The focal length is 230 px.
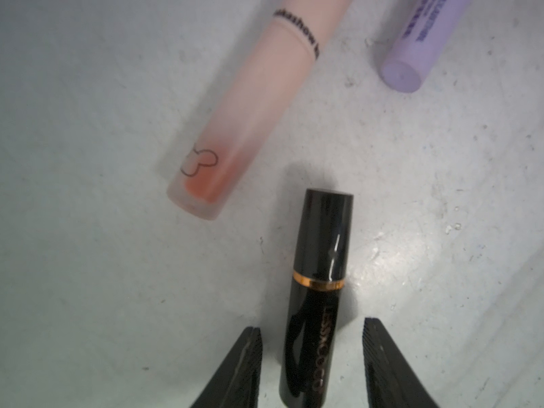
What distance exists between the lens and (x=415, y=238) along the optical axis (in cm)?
9.4

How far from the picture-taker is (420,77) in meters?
0.074

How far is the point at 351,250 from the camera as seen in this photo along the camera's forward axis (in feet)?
0.304

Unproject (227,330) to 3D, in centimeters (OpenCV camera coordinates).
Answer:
(-1.7, 4.7, 9.4)

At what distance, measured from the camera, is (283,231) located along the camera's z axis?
0.295 feet

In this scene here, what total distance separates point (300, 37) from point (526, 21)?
3.92 inches

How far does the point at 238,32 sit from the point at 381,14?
52mm

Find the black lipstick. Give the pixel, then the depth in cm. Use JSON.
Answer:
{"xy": [318, 268], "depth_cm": 7.6}

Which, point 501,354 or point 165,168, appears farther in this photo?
point 501,354

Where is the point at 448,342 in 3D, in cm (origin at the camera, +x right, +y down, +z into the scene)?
(8.7, 6.4, 10.3)

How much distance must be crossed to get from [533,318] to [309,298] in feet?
0.427

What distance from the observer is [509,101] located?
87 mm

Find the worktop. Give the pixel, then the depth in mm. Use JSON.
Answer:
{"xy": [67, 265], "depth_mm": 88}

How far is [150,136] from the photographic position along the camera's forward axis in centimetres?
8.3

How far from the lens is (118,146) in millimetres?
83

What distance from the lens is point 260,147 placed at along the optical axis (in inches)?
3.06

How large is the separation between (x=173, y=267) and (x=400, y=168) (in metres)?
0.095

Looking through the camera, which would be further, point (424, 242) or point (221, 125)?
point (424, 242)
